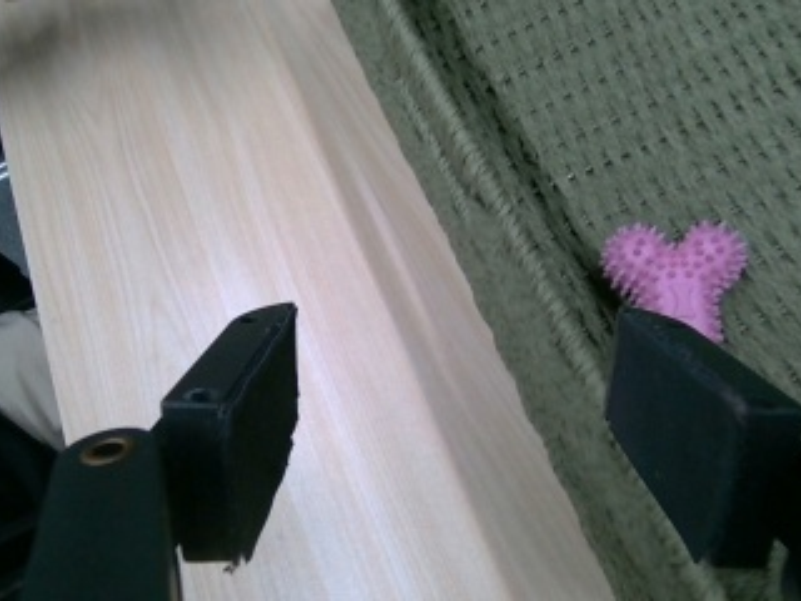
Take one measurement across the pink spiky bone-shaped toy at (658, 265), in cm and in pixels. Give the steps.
Actual size ≈ 5.3 cm
Edges: (604, 249), (729, 286)
Size in pixels = √((729 − 604)² + (286 − 249)²) = 130 px
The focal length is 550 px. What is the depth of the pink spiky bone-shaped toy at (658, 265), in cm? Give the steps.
Depth = focal length × actual size / size in pixels = 550 × 5.3 / 130 = 22.4 cm
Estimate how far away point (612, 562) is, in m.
0.202
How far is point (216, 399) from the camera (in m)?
0.070
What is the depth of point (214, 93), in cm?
34.5
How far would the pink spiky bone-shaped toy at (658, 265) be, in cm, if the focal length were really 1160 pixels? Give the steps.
Depth = focal length × actual size / size in pixels = 1160 × 5.3 / 130 = 47.3 cm
